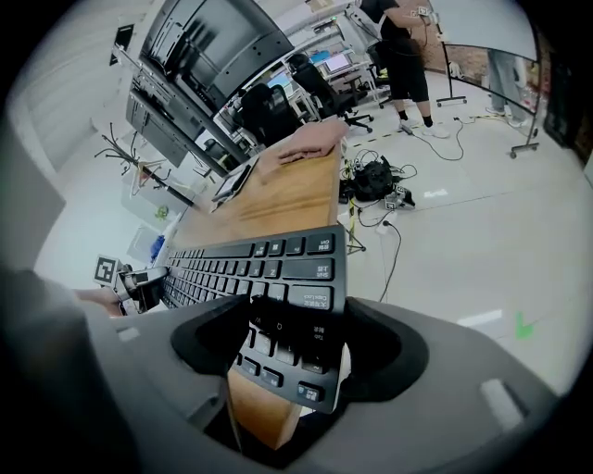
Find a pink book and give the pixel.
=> No pink book in view, so I can't say.
